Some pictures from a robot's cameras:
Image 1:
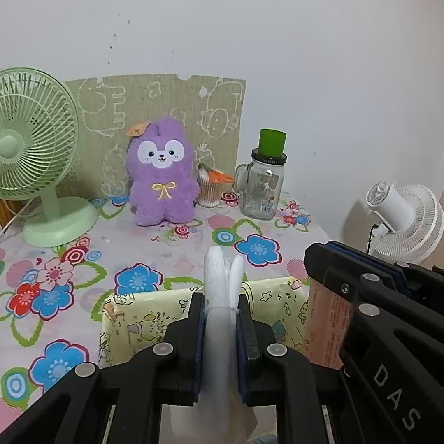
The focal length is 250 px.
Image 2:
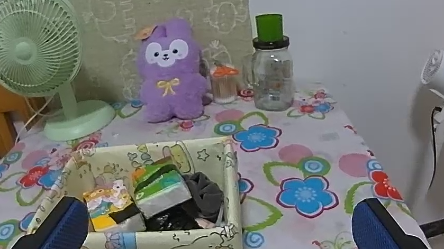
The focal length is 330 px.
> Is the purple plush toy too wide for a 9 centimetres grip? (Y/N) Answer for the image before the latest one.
Y
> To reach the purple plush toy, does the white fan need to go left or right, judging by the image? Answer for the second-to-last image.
left
